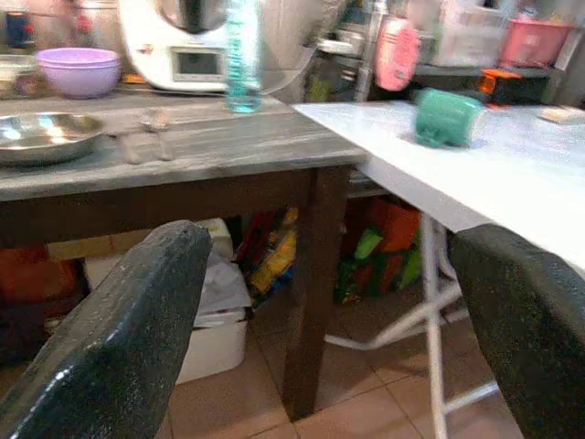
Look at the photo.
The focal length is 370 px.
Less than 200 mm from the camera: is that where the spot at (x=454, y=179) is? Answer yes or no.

No

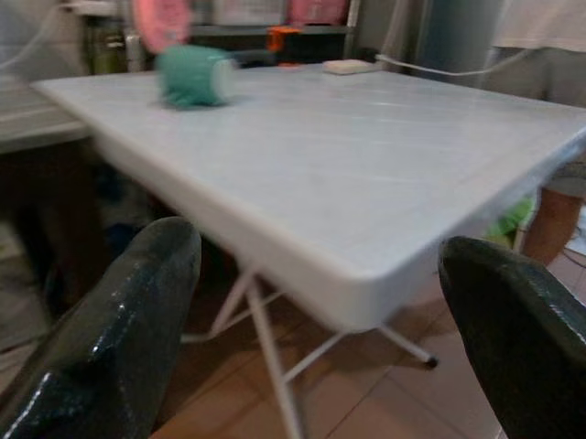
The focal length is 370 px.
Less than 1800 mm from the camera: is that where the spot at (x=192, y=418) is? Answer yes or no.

Yes

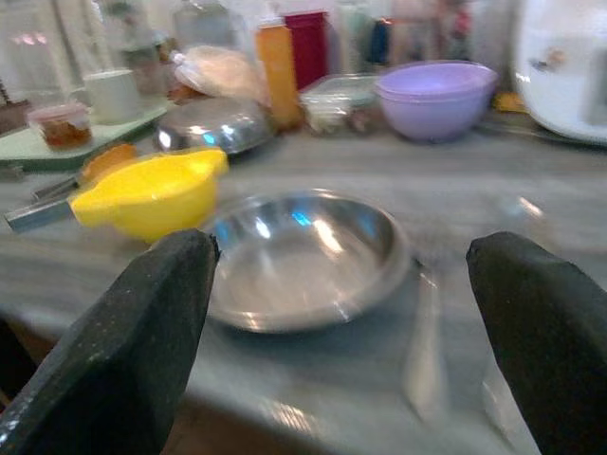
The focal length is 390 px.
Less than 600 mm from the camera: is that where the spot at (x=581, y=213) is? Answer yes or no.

Yes

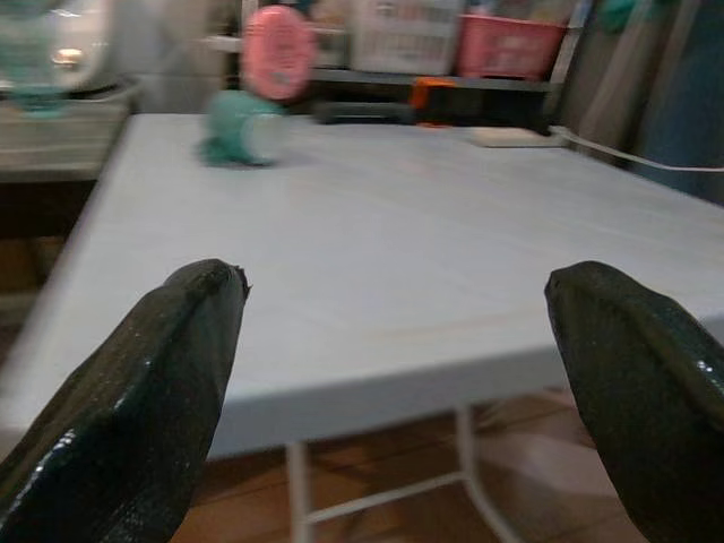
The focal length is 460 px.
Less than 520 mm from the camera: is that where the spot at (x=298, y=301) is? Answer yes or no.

Yes

